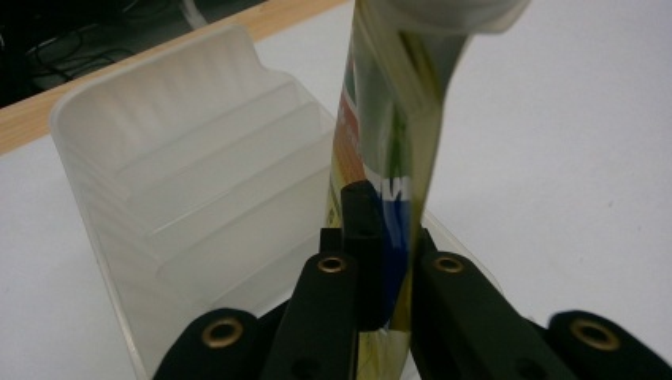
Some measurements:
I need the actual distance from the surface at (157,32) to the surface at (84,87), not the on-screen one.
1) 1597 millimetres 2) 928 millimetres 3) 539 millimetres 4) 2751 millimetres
1
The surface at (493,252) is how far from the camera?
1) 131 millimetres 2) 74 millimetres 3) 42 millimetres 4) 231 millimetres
4
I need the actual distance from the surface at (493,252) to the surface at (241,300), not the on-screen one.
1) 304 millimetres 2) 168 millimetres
2
